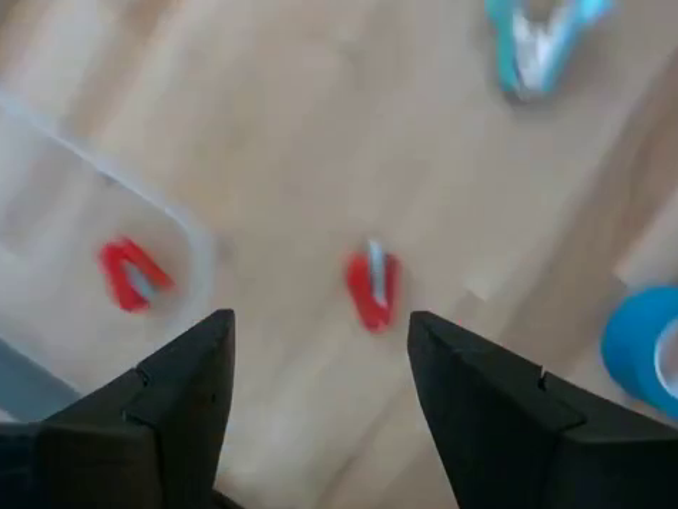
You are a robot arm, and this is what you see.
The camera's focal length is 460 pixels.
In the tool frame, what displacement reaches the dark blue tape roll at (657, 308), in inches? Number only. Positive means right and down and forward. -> 6.7, 1.6, 4.1
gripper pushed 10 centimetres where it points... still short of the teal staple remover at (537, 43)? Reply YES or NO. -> YES
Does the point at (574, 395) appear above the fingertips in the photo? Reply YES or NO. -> NO
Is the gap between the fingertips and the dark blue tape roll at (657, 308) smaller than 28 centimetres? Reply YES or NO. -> YES
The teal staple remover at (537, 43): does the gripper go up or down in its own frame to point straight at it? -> up
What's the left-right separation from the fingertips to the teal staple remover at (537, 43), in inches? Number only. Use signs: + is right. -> 4.4
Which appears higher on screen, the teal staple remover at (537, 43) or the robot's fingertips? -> the teal staple remover at (537, 43)
